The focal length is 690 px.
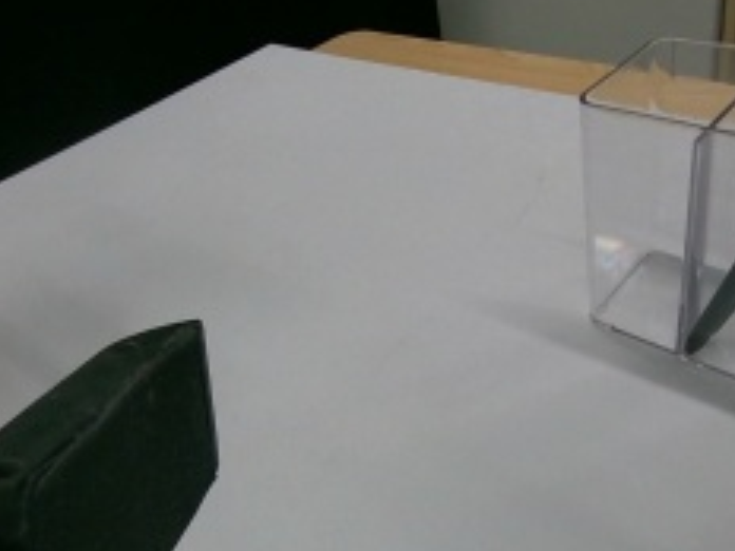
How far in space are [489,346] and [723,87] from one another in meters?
0.135

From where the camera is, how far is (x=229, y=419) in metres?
0.290

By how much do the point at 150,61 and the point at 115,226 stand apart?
96.7 cm

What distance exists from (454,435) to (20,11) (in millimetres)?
1122

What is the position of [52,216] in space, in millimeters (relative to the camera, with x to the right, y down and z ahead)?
(-198, -37, 471)

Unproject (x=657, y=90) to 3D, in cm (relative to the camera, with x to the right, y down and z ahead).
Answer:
(11.0, -7.0, 25.1)

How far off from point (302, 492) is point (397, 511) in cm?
3.8

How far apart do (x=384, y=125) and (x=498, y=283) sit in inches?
7.71

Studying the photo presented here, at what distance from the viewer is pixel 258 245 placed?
390 mm

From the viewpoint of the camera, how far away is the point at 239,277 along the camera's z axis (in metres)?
0.370

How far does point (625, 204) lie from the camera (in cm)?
23.4

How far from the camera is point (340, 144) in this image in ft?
1.541

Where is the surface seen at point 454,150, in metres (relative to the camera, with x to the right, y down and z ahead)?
(0.055, -0.078, 0.428)

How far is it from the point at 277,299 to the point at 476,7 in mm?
1546

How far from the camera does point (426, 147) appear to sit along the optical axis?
0.438m

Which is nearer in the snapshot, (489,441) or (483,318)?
(489,441)

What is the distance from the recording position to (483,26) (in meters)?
1.720

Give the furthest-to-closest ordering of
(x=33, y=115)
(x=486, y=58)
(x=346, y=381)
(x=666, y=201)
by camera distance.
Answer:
(x=33, y=115), (x=486, y=58), (x=346, y=381), (x=666, y=201)

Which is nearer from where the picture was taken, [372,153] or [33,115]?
[372,153]

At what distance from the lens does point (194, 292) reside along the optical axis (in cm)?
36.9

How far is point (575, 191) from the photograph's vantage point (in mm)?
363

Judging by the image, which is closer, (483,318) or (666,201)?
(666,201)

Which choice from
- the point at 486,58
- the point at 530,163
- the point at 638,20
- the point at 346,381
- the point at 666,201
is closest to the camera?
the point at 666,201
